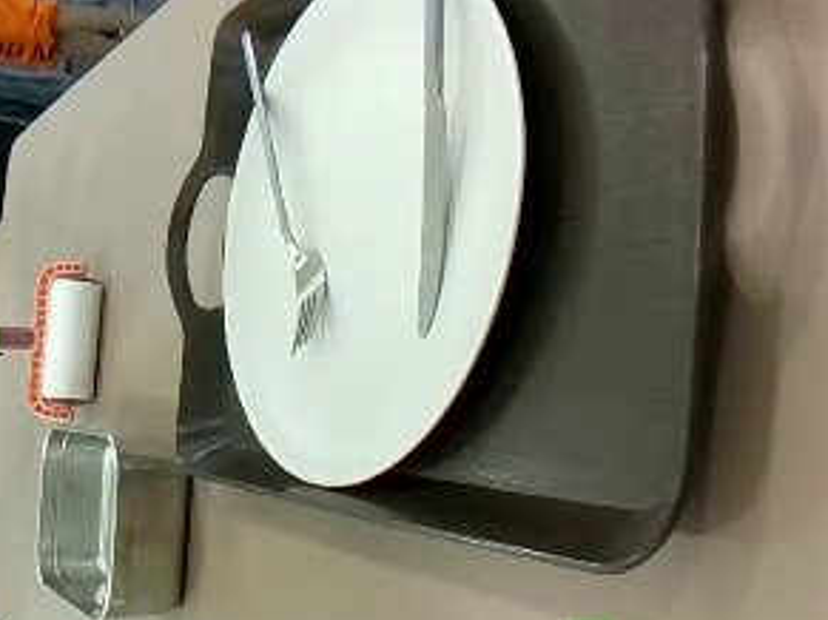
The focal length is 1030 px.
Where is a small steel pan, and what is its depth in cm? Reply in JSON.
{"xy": [109, 521], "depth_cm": 66.3}
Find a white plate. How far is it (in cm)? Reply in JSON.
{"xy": [379, 217], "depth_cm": 47.8}
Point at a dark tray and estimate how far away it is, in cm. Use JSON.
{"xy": [627, 166], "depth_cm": 35.5}
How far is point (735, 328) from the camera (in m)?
0.310
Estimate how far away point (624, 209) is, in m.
0.355
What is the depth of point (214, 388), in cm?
62.0
